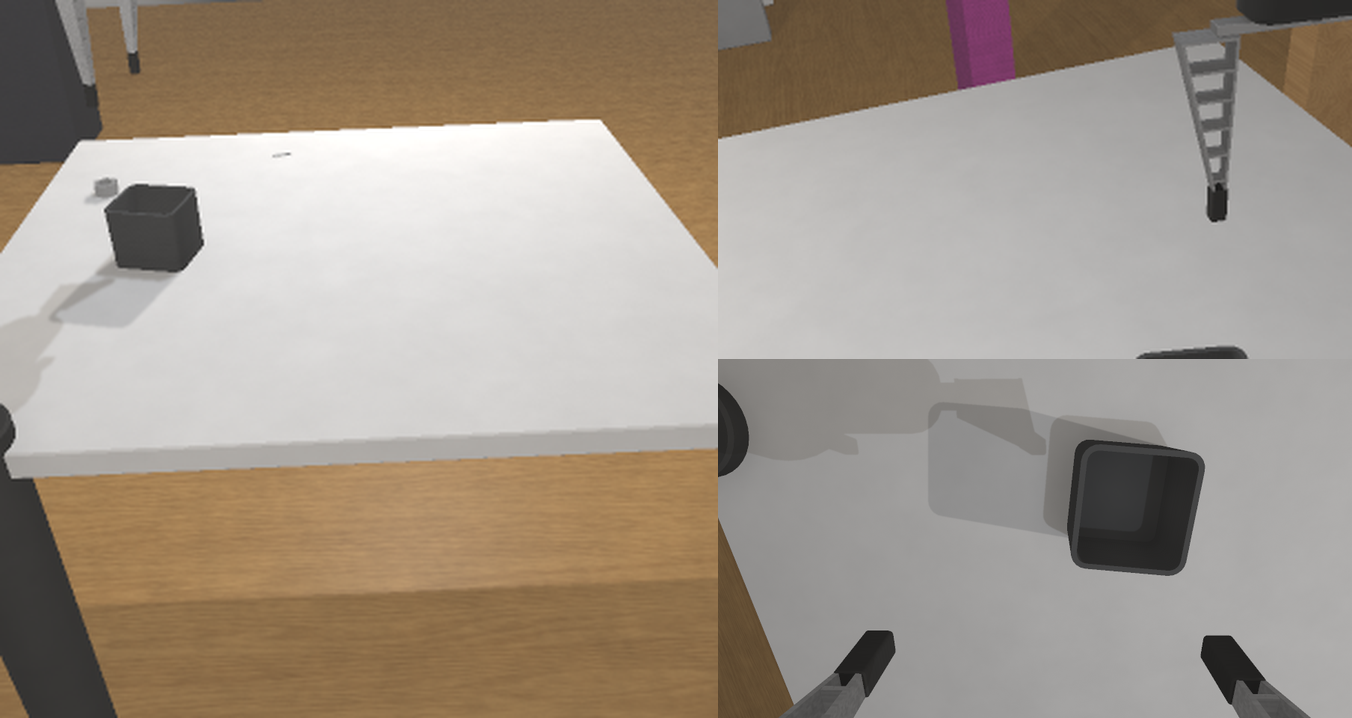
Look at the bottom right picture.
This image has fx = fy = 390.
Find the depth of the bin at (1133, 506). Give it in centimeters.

34.7

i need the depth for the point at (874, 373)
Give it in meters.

0.326

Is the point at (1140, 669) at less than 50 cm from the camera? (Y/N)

Y.

